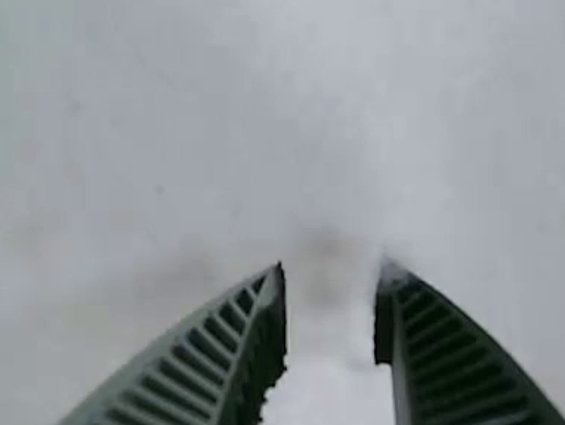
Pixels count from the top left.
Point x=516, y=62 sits 13.3 centimeters from the camera.
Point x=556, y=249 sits 14.0 centimeters from the camera.
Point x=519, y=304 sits 14.3 centimeters from the camera.
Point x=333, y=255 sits 14.2 centimeters from the camera.
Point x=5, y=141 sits 14.0 centimeters from the camera.
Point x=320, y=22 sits 13.3 centimeters from the camera.
